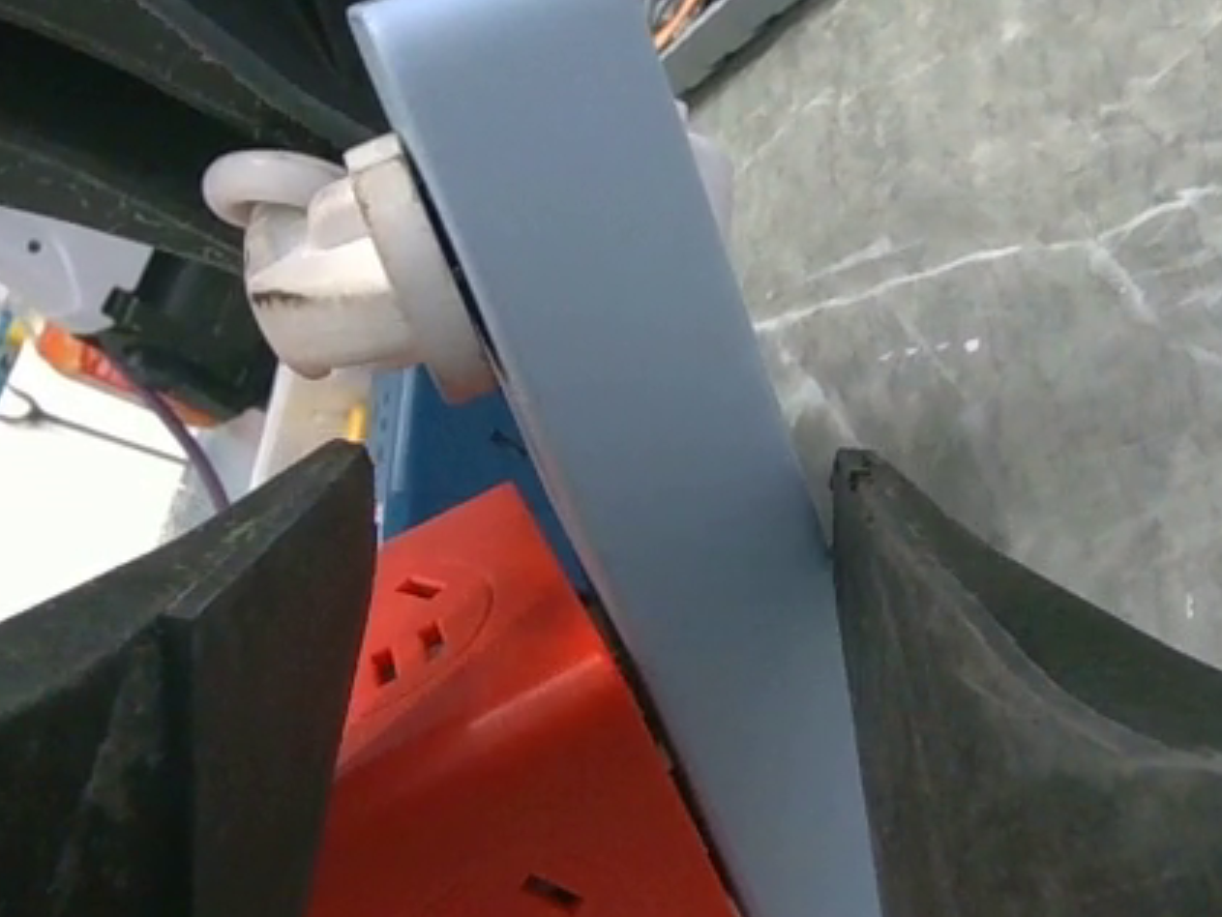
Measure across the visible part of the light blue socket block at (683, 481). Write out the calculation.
True span ≈ 2.5 cm
Edges: (570, 530), (786, 438)
Span in the image = √((786 − 570)² + (530 − 438)²) = 235 px
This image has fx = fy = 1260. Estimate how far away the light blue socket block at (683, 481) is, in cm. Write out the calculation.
Depth = focal length × true span ÷ span in the image = 1260 × 2.5 ÷ 235 = 13.4 cm
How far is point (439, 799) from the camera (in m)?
0.13
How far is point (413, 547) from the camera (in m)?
0.17
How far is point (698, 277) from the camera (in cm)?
13.1
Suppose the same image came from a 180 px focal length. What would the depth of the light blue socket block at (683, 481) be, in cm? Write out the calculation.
Depth = focal length × true span ÷ span in the image = 180 × 2.5 ÷ 235 = 1.9 cm
